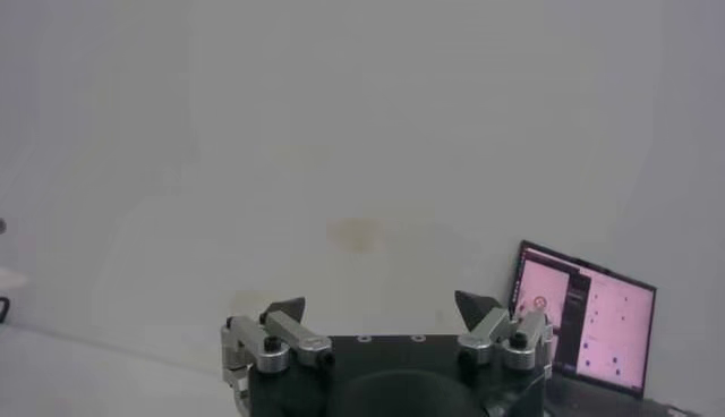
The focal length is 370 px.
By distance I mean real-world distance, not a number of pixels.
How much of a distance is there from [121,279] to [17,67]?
0.389 m

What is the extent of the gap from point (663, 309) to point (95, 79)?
1265 millimetres

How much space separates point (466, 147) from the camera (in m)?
0.749

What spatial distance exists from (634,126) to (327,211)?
71.8 centimetres

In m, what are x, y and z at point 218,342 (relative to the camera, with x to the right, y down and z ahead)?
(-0.264, 0.227, 0.665)

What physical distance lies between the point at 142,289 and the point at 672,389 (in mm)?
1167

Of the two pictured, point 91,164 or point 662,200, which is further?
point 662,200

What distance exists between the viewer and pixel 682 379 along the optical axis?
2.880 feet

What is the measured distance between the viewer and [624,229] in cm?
83.8

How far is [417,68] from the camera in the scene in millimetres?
721

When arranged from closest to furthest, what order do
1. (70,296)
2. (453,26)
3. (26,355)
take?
(26,355)
(70,296)
(453,26)

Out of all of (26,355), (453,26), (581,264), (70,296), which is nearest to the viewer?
(26,355)

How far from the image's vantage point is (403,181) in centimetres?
72.5

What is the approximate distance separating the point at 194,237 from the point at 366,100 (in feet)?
1.307

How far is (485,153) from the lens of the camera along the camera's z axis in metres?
0.758

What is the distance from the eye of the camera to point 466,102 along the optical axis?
2.442ft

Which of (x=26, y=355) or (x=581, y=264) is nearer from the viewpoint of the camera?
(x=26, y=355)

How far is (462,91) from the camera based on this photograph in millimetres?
742

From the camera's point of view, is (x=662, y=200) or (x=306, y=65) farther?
(x=662, y=200)

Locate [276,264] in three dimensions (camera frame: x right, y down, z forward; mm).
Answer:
(-161, 89, 681)

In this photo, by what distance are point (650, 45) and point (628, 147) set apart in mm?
236

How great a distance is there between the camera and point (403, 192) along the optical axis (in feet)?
2.380

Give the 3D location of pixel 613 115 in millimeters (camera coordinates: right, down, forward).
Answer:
(550, -223, 820)
